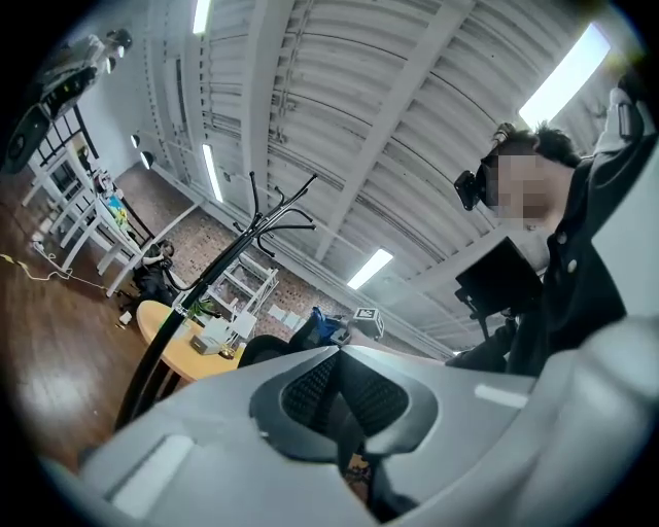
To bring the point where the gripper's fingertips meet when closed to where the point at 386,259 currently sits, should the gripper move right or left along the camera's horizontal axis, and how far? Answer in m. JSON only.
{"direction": "right", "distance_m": 0.605}

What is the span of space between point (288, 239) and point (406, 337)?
3591mm

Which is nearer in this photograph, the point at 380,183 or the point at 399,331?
the point at 380,183

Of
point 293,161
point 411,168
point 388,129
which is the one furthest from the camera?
point 293,161

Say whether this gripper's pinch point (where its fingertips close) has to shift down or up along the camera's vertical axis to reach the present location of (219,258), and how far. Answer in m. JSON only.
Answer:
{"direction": "up", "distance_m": 0.081}

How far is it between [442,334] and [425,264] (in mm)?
2088

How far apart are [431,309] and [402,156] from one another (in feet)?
9.01

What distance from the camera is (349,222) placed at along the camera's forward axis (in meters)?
2.36

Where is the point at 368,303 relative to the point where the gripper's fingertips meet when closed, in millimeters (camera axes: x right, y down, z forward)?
(708, 706, 3027)

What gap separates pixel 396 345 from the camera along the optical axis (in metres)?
3.27

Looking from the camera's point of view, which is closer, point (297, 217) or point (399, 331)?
point (297, 217)

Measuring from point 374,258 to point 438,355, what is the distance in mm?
3448

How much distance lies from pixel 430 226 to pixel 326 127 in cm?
173.2

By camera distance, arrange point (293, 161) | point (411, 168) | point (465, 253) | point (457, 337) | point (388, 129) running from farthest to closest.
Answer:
point (457, 337)
point (293, 161)
point (465, 253)
point (411, 168)
point (388, 129)

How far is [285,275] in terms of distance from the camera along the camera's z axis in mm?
3190

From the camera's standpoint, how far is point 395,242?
2196mm

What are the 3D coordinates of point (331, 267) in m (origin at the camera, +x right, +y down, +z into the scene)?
(-0.055, 0.011, 3.375)

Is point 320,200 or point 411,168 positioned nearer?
point 411,168

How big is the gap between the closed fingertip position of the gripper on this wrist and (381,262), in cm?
180.4

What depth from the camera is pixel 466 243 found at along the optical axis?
1618 mm

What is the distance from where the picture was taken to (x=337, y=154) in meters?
1.65

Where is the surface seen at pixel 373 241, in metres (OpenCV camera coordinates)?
(0.625, -0.399, 2.391)

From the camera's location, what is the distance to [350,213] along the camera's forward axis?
221.7 cm

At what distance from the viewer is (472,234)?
57.86 inches

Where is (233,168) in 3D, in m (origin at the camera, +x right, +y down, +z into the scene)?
(-1.956, -1.924, 2.427)

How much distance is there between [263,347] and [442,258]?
240.9 centimetres

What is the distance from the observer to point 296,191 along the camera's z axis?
2383 millimetres
